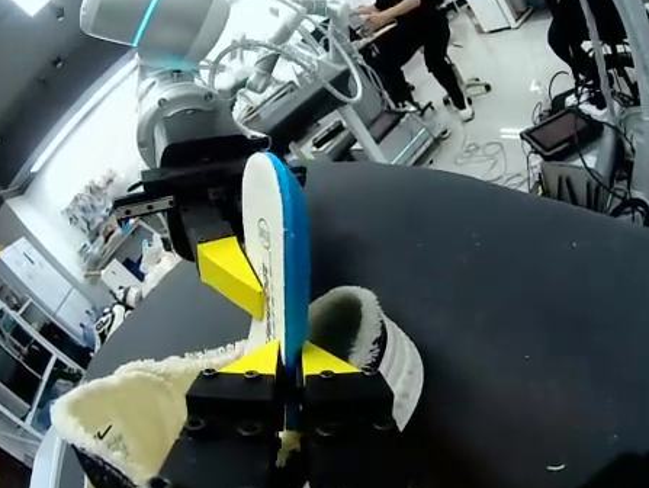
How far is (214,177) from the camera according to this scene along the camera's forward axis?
0.178 metres

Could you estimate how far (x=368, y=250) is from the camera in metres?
0.249

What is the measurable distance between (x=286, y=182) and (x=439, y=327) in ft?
0.396

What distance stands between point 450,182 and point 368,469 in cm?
23.3

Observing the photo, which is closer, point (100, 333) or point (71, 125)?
point (100, 333)

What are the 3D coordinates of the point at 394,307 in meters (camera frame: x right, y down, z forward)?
(0.045, 0.041, 0.192)

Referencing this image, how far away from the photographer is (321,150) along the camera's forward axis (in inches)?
82.28

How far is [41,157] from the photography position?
294.9 cm

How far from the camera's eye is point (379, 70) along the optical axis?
1.843 m

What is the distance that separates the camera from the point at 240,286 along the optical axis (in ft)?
0.430

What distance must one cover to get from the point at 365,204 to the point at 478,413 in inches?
8.85

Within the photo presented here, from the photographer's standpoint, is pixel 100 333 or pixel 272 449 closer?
pixel 272 449

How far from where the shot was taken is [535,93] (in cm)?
149.1

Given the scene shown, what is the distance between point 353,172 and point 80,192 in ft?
15.674

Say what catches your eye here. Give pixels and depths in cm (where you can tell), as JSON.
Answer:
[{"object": "shoe", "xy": [137, 423]}, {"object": "insole", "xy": [276, 256], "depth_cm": 10.4}]

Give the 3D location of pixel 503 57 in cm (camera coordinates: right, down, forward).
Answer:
(170.8, -167.1, 209.1)

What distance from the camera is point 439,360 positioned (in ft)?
0.480

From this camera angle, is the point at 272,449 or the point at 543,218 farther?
the point at 543,218
